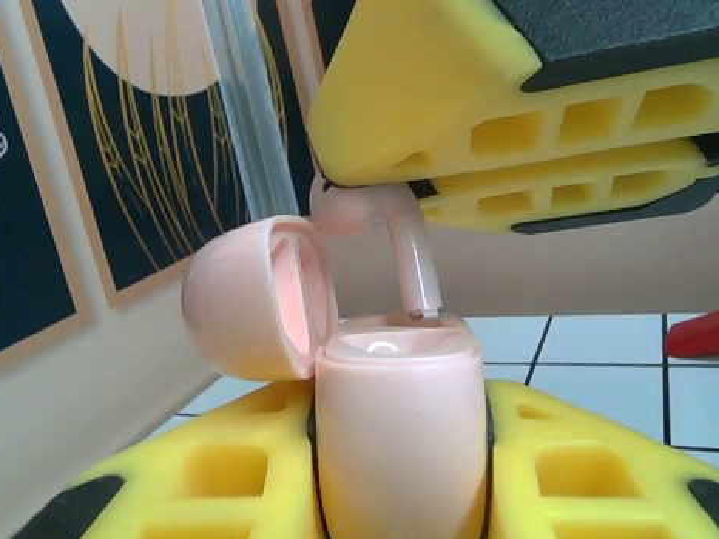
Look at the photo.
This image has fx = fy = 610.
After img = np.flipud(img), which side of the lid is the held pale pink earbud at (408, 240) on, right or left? right
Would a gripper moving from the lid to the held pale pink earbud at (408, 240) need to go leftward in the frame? no
